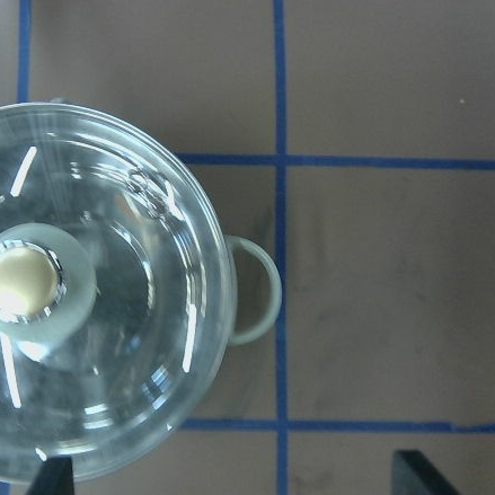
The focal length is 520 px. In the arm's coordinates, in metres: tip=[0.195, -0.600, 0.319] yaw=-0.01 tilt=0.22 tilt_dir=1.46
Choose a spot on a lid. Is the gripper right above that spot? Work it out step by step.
Lid: at (45, 288)
Spot straight below the gripper: (202, 392)
Gap right in the image ≈ -0.090 m
Gap up in the image ≈ 0.067 m
Image right, in the arm's axes = (cos(yaw), sin(yaw)) = (cos(-0.01), sin(-0.01)) = (1.000, -0.010)
Image up, in the arm's axes = (-sin(yaw), cos(yaw)) = (0.010, 1.000)
Move = gap right * image right + gap up * image up = -0.090 * (1.000, -0.010) + 0.067 * (0.010, 1.000) = (-0.089, 0.068) m
Target = tip + move = (0.195, -0.600) + (-0.089, 0.068) = (0.106, -0.532) m
Distance to move = sqrt((-0.089)^2 + 0.068^2) = 0.112 m
Lined up (within 0.02 m)? 0.112 >= 0.02, so no
